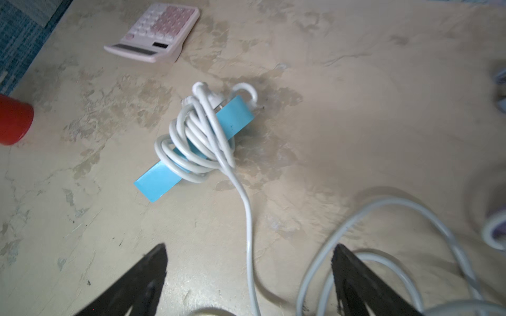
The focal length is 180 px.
Q1. distance gripper fingertips→the power strip seen at 157,183?
A1. That's about 6.2 inches.

